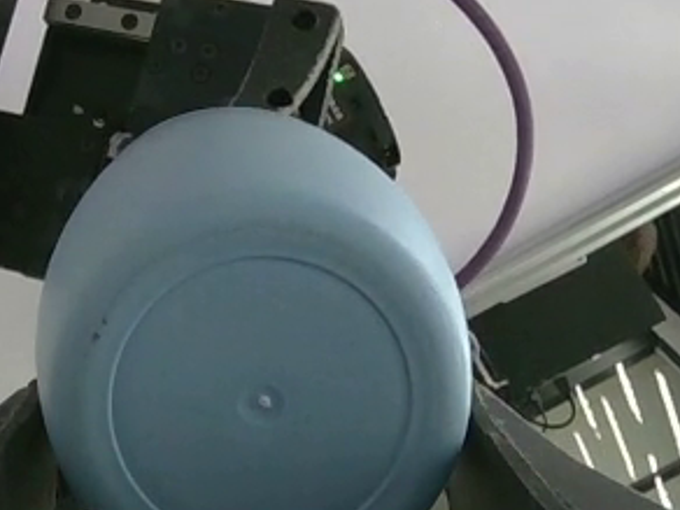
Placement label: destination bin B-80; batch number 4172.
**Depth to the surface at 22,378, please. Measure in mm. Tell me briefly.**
It's roughly 871 mm from the lens.

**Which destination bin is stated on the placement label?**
The stated destination bin is B-80.

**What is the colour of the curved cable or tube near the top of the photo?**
The curved cable or tube is purple.

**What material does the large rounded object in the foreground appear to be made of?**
The large rounded object appears to be made of plastic.

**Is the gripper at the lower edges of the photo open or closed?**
The gripper is open, with its fingers apart on either side of a large object.

